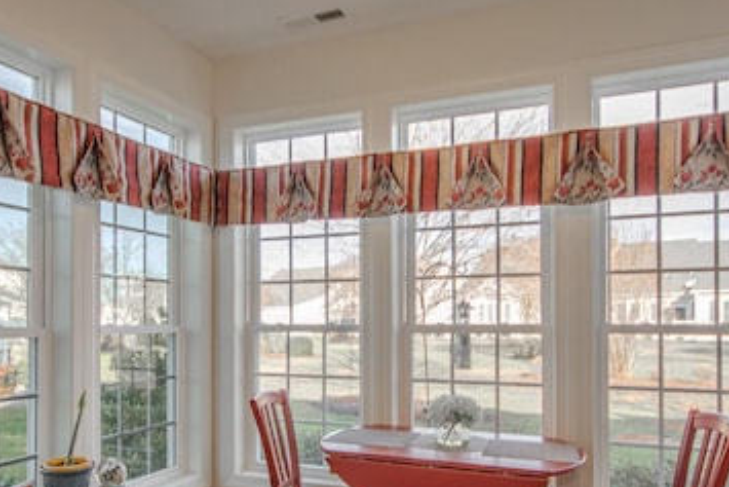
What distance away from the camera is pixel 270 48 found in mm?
3504

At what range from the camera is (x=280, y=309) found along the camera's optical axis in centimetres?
346

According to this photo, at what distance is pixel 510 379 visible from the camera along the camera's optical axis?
118 inches

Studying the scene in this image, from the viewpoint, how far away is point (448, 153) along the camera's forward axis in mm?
3026

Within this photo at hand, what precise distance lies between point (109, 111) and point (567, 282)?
2.34m

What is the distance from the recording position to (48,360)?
2527 millimetres

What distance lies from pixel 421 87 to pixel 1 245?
208 cm

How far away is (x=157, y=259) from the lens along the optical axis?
10.7ft

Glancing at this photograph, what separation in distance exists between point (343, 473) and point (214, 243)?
5.19 feet

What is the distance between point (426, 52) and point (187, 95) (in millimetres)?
1304

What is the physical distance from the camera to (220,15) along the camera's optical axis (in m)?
3.15

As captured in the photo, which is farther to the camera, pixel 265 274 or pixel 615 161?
pixel 265 274

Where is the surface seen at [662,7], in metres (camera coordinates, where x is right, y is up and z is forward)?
(1.29, 1.02, 2.89)

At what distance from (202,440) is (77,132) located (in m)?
1.79

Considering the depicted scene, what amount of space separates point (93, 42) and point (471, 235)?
78.5 inches

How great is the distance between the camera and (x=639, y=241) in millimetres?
2902

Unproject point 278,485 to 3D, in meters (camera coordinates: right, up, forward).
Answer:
(-0.39, -1.09, 2.65)

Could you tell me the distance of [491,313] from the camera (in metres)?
3.07

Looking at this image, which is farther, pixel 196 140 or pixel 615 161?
pixel 196 140

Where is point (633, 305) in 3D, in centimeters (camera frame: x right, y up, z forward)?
(121, -29, 288)
